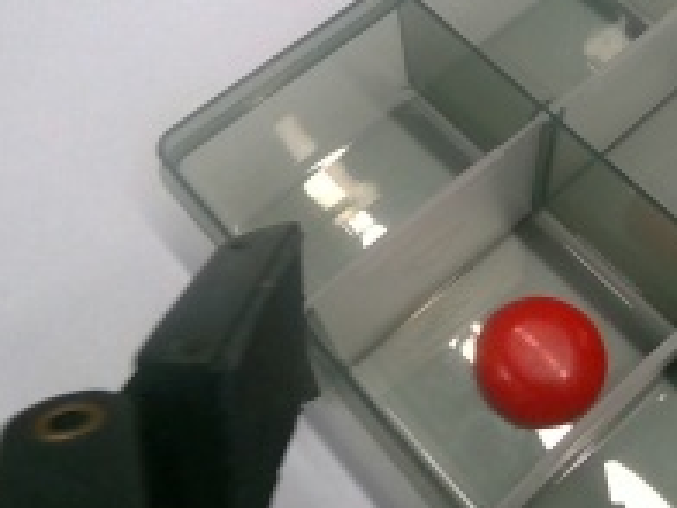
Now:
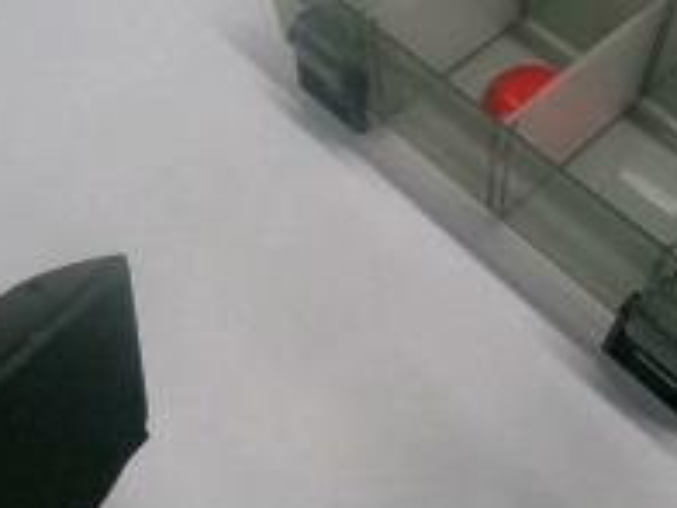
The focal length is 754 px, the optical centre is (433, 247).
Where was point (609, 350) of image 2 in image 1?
out of view
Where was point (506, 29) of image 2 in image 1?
[515, 226]
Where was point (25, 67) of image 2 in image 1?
out of view
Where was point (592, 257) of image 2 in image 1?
out of view
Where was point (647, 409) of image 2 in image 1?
out of view
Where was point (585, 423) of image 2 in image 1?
out of view
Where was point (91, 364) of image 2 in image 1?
on the gripper
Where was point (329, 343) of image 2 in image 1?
out of view
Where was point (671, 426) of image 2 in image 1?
out of view
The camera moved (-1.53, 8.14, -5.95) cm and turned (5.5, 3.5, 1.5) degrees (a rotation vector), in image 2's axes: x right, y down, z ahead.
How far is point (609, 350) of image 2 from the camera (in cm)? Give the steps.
Match in image 1: out of view, so can't triangulate
Depth by eye ≈ 18.0 cm
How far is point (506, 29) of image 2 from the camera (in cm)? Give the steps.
Match in image 1: (515, 226)
Lens distortion: small
With the camera's turn undone = (515, 226) rotated by (-5.5, -3.5, -1.5) degrees = (469, 297)
Parallax in y = 297 − 29 = 268 px
Pixels from centre = 297 − 247 = 50 px
Depth = (focal length × move down − pixels from centre × move ahead) / parallax = (754 × 8.14 − 50 × (-5.95)) / 268 = (6137.56 − (-297.5)) / 268 = 6435.06 / 268 = 24.0 cm
